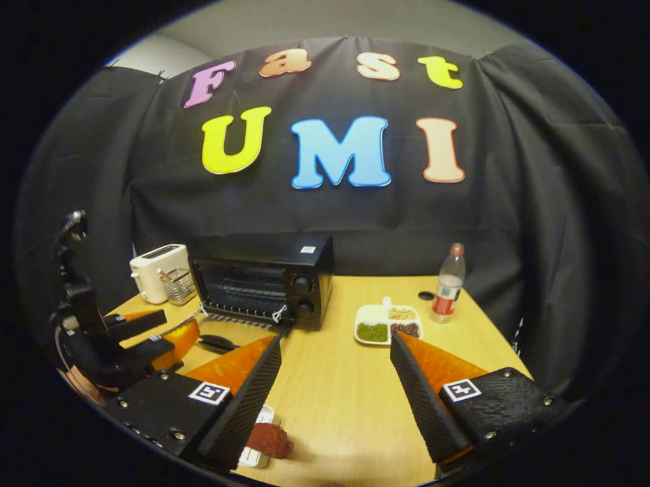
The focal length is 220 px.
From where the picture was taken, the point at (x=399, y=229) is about 0.71 meters away.
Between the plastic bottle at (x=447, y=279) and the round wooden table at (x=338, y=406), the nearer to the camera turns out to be the round wooden table.
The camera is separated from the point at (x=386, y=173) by 0.68 meters.
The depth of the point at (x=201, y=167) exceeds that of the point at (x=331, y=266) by 0.15 meters.
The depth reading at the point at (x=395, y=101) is 0.62 meters.
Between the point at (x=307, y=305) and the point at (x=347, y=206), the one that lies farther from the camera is the point at (x=347, y=206).
